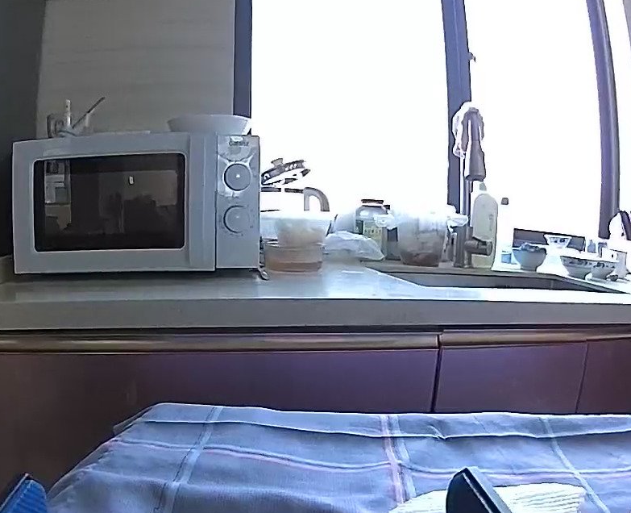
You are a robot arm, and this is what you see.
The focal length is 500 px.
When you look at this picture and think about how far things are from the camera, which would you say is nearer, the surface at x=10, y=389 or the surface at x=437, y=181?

The surface at x=10, y=389

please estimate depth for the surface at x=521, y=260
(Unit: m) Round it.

1.4 m

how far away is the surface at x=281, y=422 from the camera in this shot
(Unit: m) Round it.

0.4 m

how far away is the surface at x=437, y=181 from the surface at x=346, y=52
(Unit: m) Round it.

0.5 m

